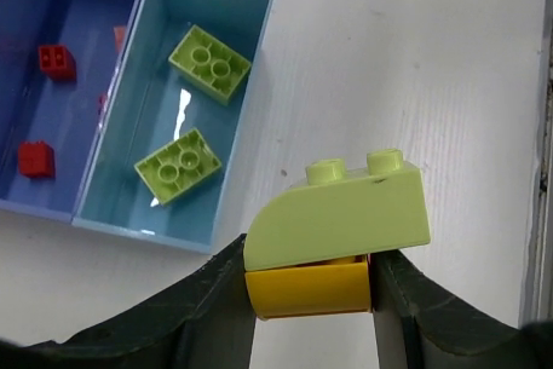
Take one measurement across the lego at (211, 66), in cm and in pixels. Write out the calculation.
Physical span ≈ 4.8 cm
Edge pixels: (179, 44), (238, 84)
Apparent span = √((238 − 179)² + (84 − 44)²) = 71 px
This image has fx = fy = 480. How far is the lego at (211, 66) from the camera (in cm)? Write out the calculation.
Distance = focal length × physical span / apparent span = 480 × 4.8 / 71 = 32.5 cm
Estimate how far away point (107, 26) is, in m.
0.334
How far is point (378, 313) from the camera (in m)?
0.114
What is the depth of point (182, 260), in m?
0.327
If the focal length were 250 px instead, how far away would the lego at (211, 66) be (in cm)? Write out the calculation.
Distance = focal length × physical span / apparent span = 250 × 4.8 / 71 = 16.9 cm
